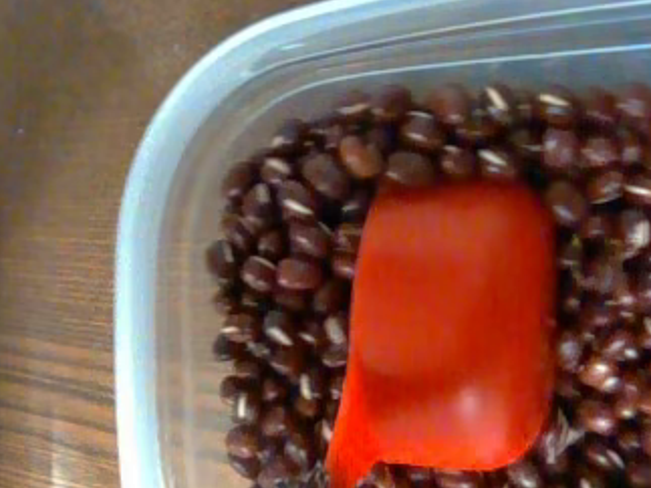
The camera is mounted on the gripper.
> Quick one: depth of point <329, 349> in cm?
12.1 cm
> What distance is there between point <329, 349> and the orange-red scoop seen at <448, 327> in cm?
2.7 cm
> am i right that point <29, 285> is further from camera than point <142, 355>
yes
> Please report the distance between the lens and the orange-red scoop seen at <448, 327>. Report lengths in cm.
10.2 cm
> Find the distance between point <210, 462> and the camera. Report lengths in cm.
12.4 cm
